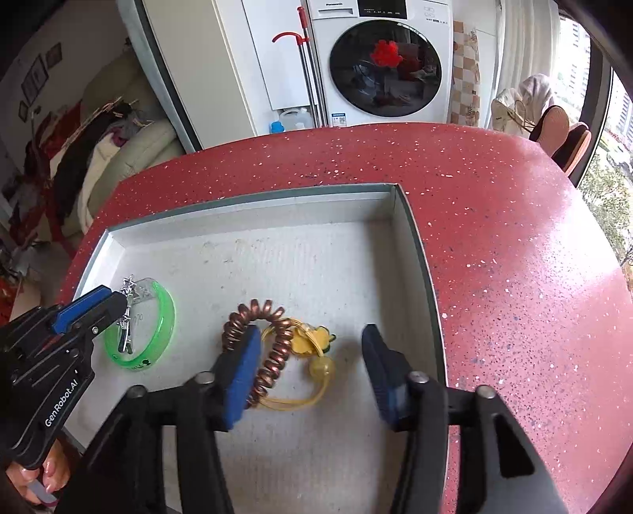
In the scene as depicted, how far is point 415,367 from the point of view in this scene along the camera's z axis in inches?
4.43

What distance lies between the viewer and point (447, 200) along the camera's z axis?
0.599 feet

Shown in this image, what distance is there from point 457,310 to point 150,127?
1.143 metres

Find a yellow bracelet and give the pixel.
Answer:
(317, 372)

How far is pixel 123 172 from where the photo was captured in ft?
1.952

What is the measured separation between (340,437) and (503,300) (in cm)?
13.8

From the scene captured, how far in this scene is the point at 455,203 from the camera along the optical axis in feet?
0.589

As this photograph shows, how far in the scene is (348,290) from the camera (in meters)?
0.151

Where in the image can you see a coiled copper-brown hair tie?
(273, 356)

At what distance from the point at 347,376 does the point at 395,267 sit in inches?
2.97

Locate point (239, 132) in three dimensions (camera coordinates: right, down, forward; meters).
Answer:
(-0.275, -0.543, 0.822)

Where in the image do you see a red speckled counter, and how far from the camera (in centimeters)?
(514, 237), 15.1 centimeters

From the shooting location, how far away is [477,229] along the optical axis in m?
0.162

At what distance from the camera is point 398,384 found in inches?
2.86

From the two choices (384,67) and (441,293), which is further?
(384,67)

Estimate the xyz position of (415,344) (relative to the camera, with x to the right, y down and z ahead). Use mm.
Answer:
(56, 40, 116)

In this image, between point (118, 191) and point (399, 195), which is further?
point (118, 191)

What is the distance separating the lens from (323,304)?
5.84 inches

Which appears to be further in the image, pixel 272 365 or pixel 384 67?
pixel 384 67

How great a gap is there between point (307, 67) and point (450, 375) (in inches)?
37.72
